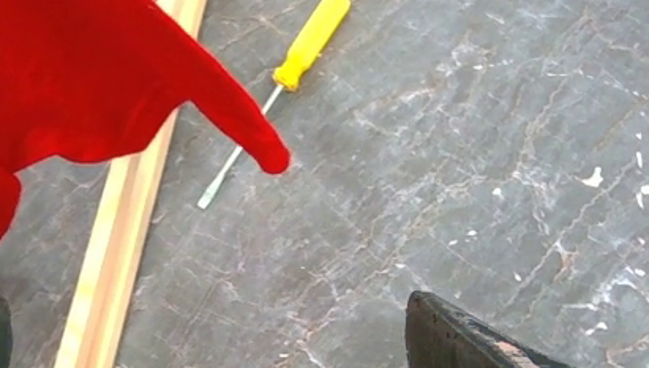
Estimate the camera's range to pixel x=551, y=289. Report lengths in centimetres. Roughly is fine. 35 centimetres
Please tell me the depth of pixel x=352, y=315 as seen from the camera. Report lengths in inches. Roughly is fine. 15 inches
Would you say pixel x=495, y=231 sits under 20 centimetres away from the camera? nope
